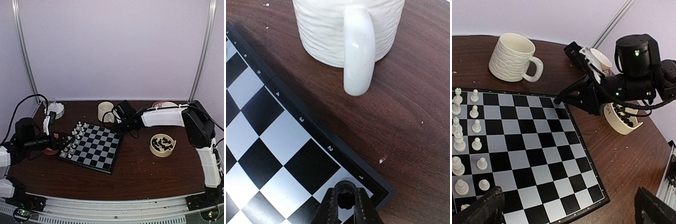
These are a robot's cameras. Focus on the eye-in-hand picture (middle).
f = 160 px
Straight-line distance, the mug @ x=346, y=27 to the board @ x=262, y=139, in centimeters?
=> Approx. 10.4 cm.
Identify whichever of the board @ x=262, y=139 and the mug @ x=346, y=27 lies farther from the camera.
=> The board.
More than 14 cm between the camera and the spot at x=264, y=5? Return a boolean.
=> True
